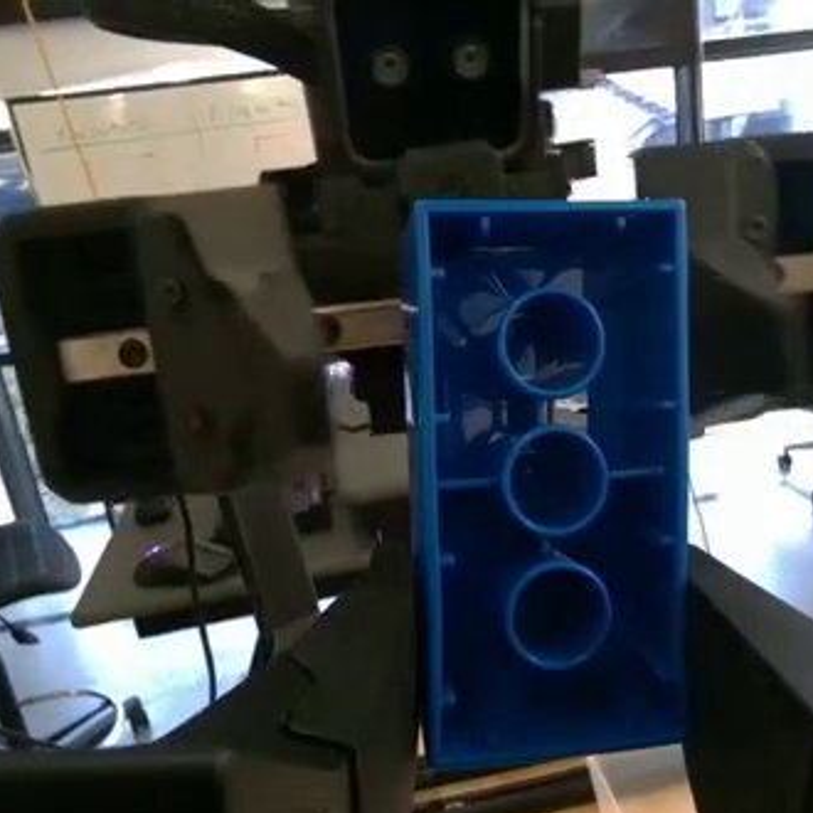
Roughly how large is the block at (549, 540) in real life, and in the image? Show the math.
True size ≈ 6.2 cm
Opposite edges: (549, 200), (549, 760)
Size in the image = 760 − 200 = 560 px
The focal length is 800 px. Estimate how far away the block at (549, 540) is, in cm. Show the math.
Depth = focal length × true size ÷ size in the image = 800 × 6.2 ÷ 560 = 8.9 cm
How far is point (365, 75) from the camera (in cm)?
18.8
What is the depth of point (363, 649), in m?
0.08
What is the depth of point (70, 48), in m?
3.15
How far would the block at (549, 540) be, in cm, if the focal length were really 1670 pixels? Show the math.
Depth = focal length × true size ÷ size in the image = 1670 × 6.2 ÷ 560 = 18.5 cm
